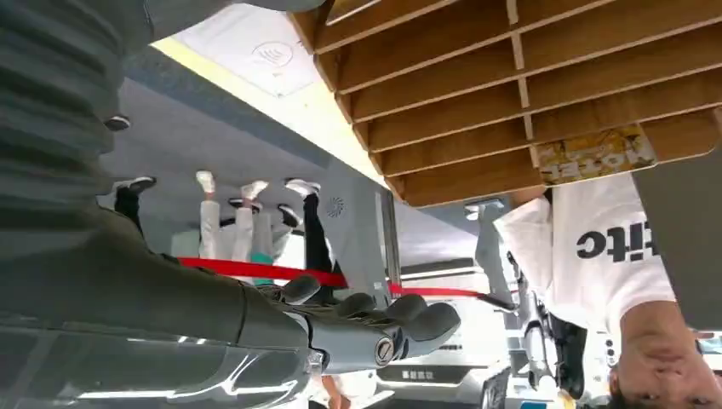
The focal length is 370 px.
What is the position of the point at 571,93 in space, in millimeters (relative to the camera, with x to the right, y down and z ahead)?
(119, -64, 206)

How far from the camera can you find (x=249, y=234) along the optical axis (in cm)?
269.8

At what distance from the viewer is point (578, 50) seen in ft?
0.610

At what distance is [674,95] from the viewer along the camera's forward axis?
0.672 ft

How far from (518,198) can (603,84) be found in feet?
2.698

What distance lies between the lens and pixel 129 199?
2.374 metres

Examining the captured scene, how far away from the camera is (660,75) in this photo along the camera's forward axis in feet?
0.623

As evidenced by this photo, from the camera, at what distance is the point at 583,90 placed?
0.204 metres

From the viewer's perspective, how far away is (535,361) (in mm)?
1810

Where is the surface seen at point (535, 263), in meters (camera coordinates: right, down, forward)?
(0.456, 0.147, 0.959)

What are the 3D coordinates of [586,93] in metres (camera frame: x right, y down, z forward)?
(0.125, -0.063, 0.203)

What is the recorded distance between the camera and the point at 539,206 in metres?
0.957

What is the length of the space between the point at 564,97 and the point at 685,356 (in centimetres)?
80.7

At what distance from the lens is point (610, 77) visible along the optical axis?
200mm

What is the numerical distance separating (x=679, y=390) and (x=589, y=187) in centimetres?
46.3
